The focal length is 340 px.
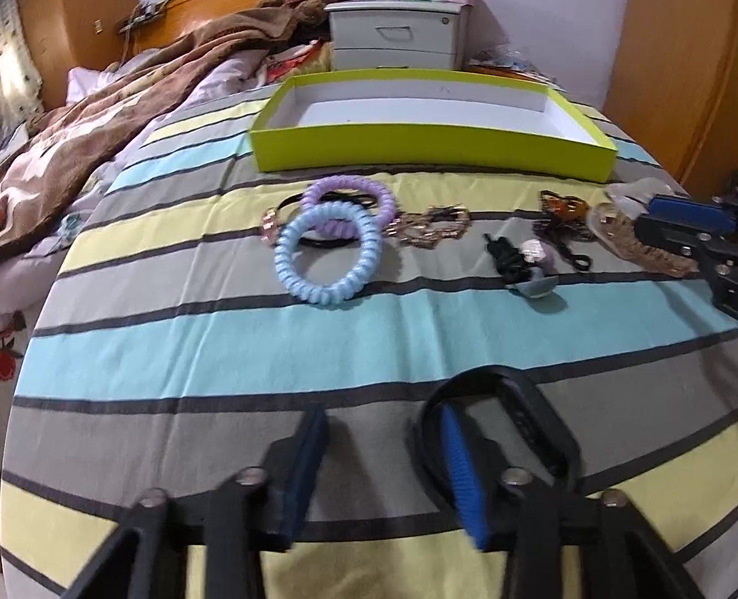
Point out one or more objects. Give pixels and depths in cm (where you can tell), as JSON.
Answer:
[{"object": "black wristband", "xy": [533, 419], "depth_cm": 10.6}, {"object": "empty yellow-green box", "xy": [432, 148], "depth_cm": 21.5}, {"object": "blue coil tie", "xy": [326, 299]}, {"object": "gold chain", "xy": [432, 226]}, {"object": "purple coil tie", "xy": [382, 201]}]

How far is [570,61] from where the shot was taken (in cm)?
98.0

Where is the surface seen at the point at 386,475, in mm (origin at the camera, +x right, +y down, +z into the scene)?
(6, 62, 110)

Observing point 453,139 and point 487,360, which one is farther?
point 453,139

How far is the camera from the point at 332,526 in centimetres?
9.9

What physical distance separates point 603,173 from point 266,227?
254 millimetres

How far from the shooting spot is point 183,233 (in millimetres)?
198

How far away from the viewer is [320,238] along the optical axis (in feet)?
0.608

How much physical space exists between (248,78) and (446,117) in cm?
73.6

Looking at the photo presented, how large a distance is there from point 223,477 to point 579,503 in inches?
4.74

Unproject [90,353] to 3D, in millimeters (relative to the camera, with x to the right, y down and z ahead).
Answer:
(-159, 27, 146)

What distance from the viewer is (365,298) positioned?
159 mm

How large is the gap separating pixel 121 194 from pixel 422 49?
96.1cm

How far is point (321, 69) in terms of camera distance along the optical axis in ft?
2.994

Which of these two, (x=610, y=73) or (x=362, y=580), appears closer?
(x=362, y=580)

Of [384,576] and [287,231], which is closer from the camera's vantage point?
[384,576]

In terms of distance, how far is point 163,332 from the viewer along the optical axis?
6.01 inches

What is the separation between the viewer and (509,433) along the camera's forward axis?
0.382 feet
